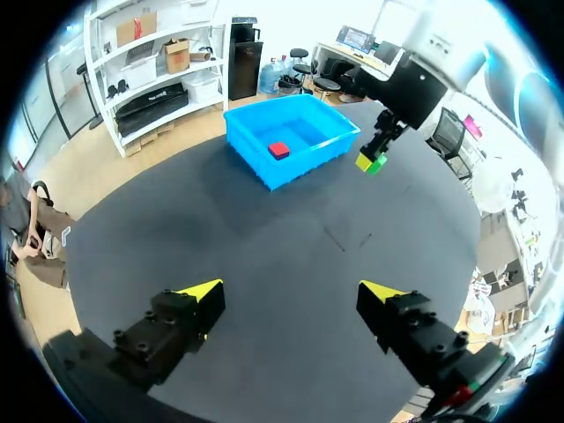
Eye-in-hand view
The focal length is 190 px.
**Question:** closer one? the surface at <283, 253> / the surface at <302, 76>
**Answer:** surface at <283, 253>

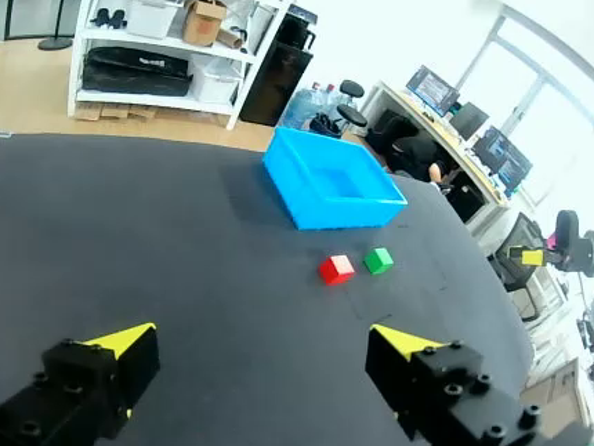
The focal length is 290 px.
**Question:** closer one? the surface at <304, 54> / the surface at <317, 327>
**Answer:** surface at <317, 327>

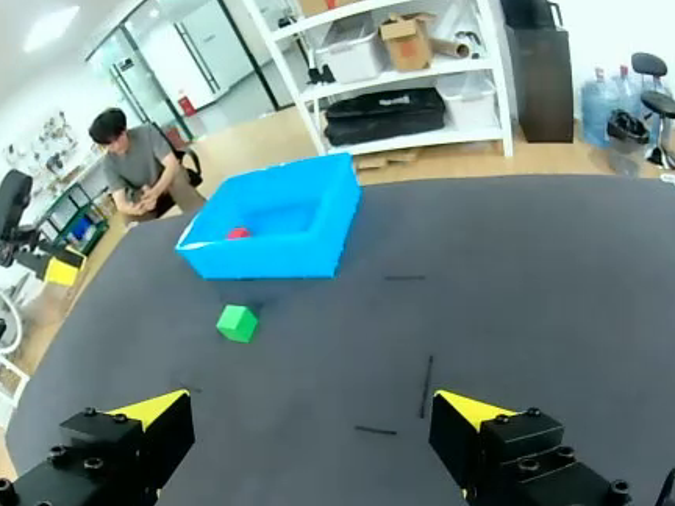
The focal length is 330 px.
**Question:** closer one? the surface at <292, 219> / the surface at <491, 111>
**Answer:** surface at <292, 219>

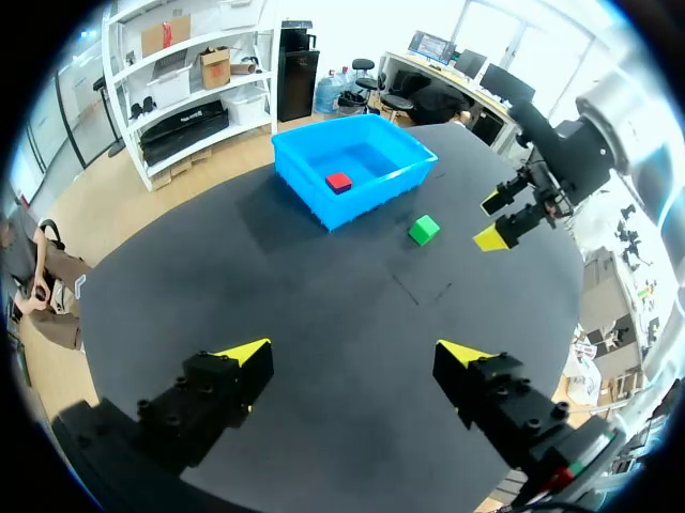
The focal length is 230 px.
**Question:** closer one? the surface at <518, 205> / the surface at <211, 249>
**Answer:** surface at <211, 249>

